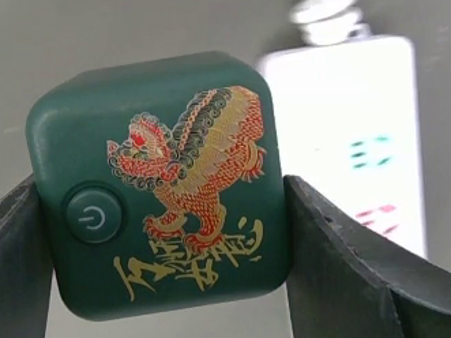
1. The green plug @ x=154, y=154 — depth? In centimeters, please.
about 11.7 centimeters
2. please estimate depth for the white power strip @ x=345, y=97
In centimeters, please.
about 29.0 centimeters
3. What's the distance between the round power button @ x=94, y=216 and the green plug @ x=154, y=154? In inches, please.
about 0.7 inches
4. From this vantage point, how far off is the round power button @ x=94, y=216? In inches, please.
about 4.6 inches
